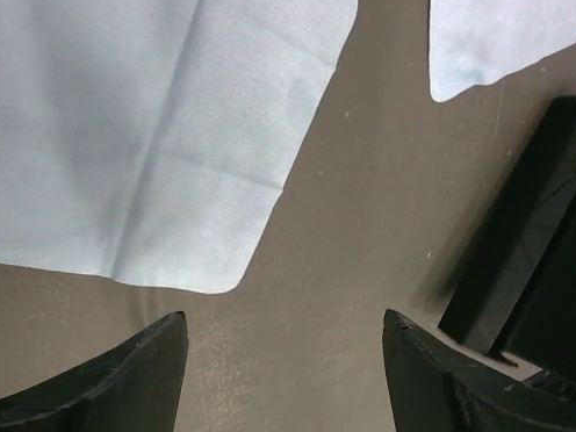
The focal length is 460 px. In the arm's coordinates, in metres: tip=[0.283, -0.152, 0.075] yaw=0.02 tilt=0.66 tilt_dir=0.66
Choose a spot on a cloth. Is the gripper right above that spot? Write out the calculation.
Cloth: pixel (96, 130)
Going straight down, the gripper lands at: (207, 251)
Error right in the picture ≈ -0.036 m
Error up in the picture ≈ 0.056 m
Picture right, in the arm's axes = (cos(yaw), sin(yaw)) = (cos(0.02), sin(0.02)) = (1.000, 0.020)
Picture up, in the arm's axes = (-sin(yaw), cos(yaw)) = (-0.020, 1.000)
Move = error right · picture right + error up · picture up = -0.036 · (1.000, 0.020) + 0.056 · (-0.020, 1.000) = (-0.037, 0.055) m
Target = tip + move = (0.283, -0.152) + (-0.037, 0.055) = (0.246, -0.097) m
Distance to move = √((-0.037)² + 0.055²) = 0.066 m
Lined up (within 0.02 m)? 0.066 ≥ 0.02, so no
